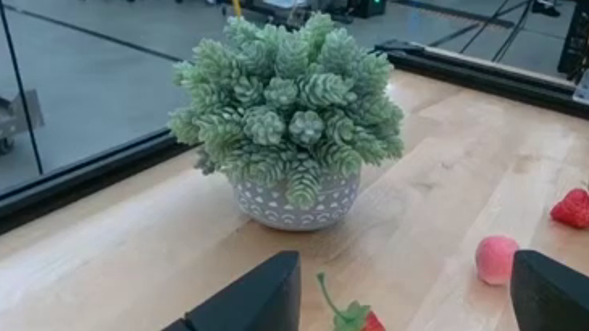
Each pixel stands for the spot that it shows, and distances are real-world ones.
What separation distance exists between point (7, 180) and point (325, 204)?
73.45 inches

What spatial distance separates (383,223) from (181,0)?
4316 mm

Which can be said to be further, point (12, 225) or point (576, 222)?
point (576, 222)

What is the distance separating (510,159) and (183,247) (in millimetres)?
336

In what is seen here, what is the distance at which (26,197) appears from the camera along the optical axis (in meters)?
0.375

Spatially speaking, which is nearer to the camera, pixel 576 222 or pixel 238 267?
pixel 238 267

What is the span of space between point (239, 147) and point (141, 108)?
2.306 metres

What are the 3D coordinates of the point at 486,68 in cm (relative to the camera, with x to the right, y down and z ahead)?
(28.2, -14.2, 74.2)

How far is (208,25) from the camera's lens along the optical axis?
3.842 m

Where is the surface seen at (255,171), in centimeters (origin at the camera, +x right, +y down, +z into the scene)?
(-2.2, 0.4, 31.7)

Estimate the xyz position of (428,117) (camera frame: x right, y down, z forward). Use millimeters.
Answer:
(158, -57, 601)

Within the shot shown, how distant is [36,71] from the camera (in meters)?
2.865

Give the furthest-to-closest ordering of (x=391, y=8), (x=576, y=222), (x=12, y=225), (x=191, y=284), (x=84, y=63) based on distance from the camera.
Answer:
1. (x=391, y=8)
2. (x=84, y=63)
3. (x=576, y=222)
4. (x=12, y=225)
5. (x=191, y=284)

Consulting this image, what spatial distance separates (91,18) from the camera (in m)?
3.804

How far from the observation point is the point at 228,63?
1.068 ft

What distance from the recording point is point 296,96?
31.1cm

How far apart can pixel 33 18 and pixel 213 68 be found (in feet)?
13.025

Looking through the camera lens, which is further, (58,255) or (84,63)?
(84,63)

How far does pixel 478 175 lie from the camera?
0.475 m

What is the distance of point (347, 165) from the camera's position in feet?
1.042

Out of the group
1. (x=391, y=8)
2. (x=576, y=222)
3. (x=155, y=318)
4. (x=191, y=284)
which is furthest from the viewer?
(x=391, y=8)

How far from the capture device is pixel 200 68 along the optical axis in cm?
33.5

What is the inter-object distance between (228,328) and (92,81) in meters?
2.941
